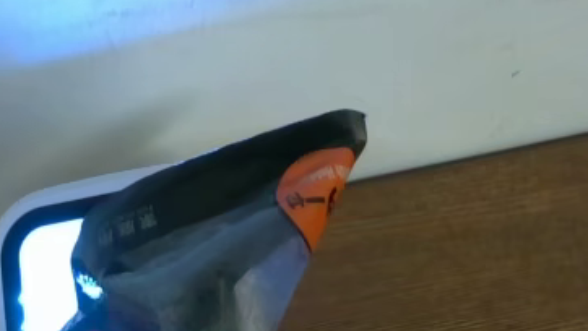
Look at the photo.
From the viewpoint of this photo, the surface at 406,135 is 26 centimetres away.
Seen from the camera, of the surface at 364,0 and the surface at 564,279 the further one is the surface at 564,279.
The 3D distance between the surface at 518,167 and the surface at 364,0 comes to 14 centimetres.
